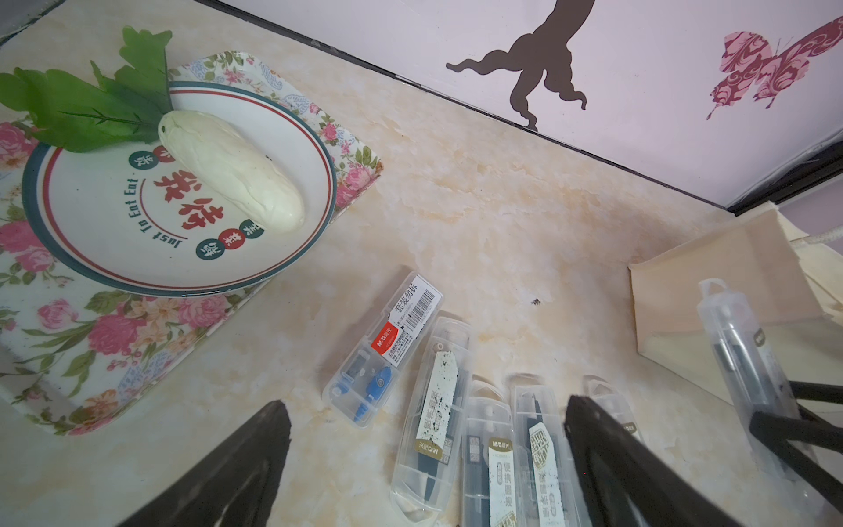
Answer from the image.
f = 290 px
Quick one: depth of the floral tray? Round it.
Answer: 0.19 meters
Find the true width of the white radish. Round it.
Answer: 0.04 meters
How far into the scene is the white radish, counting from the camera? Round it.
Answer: 0.22 meters
